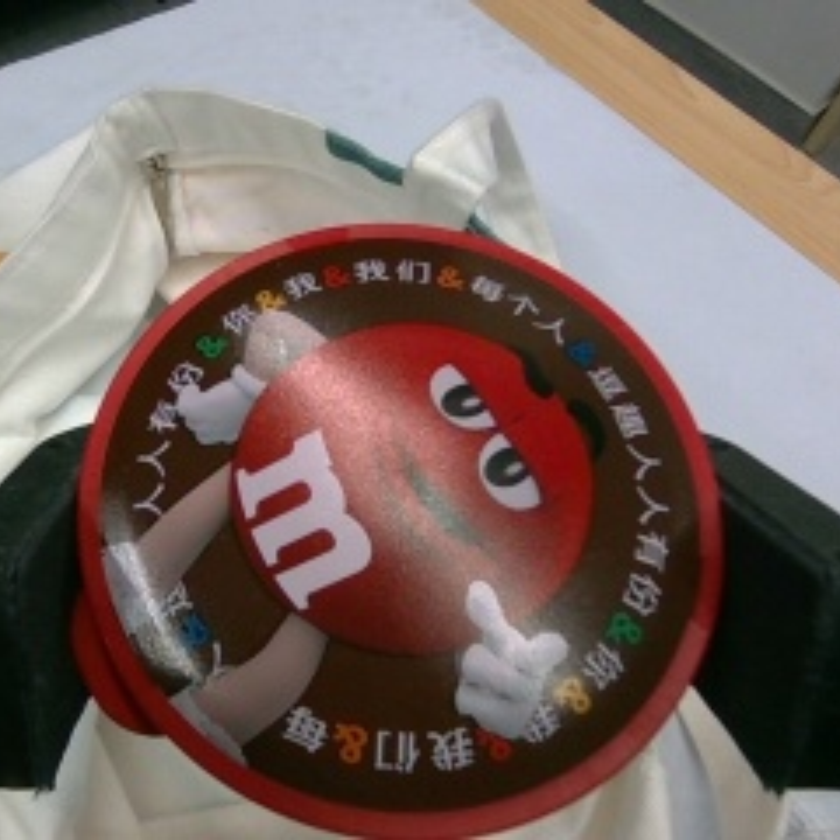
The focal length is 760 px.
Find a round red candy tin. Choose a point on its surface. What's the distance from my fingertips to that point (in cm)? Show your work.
Where the fingertips would meet: at (373, 477), depth: about 11.2 cm
Round red candy tin: at (400, 533), depth: about 7.8 cm
Ahead = object depth - fingertip depth = 7.8 - 11.2 = -3.4 cm
Right of the fingertips: about 0.0 cm
Down from the fingertips: about 0.3 cm
Total distance = sqrt(ahead^2 + right^2 + down^2) = sqrt((-3.4)^2 + 0.0^2 + 0.3^2) = 3.4 cm
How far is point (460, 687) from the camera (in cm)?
7.3
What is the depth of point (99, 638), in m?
0.077
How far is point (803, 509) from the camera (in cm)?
7.6
